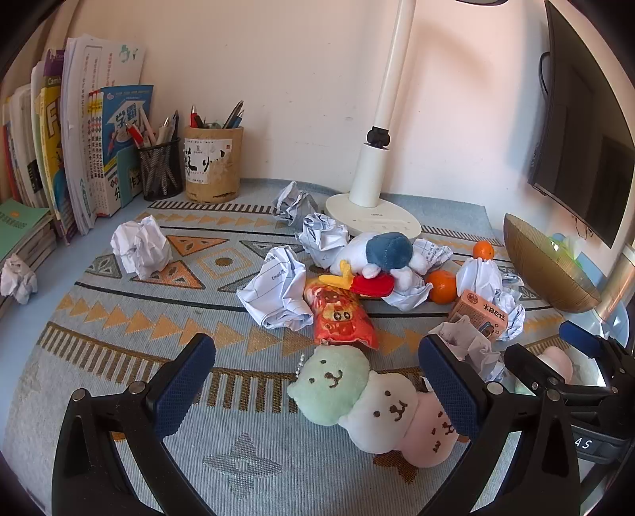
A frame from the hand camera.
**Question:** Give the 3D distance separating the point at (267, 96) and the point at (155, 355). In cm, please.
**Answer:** roughly 40.6 centimetres

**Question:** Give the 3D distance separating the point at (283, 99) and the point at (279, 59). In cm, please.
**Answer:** roughly 7.8 centimetres

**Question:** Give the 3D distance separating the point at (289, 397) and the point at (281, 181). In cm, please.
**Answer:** roughly 37.9 centimetres

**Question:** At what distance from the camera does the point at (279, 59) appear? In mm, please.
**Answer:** roughly 298 millimetres

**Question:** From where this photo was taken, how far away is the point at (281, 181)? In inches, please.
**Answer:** roughly 17.0 inches

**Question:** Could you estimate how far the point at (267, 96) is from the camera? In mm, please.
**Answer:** roughly 338 millimetres

